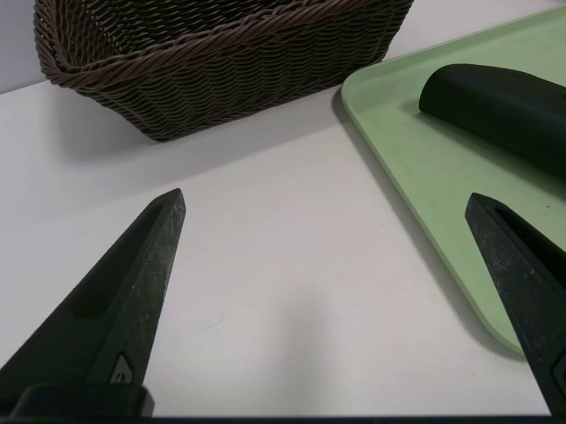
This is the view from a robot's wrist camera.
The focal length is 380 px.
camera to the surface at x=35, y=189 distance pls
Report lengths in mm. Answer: 335 mm
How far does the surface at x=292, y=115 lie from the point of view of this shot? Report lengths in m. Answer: 0.342 m
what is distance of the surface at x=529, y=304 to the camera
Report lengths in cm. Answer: 8.7 cm
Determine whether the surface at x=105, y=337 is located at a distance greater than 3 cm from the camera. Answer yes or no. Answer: yes
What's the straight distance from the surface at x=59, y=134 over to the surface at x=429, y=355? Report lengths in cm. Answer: 37.6 cm
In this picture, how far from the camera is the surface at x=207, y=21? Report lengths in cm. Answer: 41.0 cm
